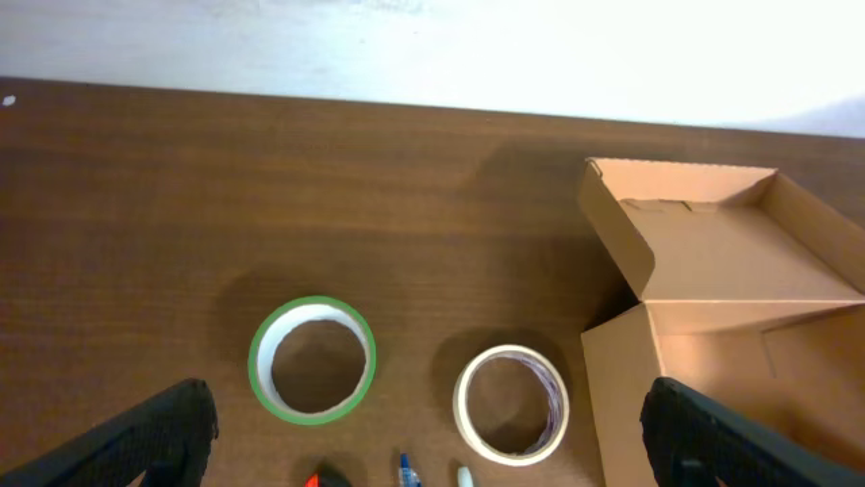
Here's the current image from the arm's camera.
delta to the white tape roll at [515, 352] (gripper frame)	right by 68 mm, then down by 167 mm, then forward by 216 mm
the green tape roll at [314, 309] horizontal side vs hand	left
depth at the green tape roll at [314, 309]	330 mm
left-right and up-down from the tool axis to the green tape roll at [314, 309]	left by 89 mm, then down by 117 mm
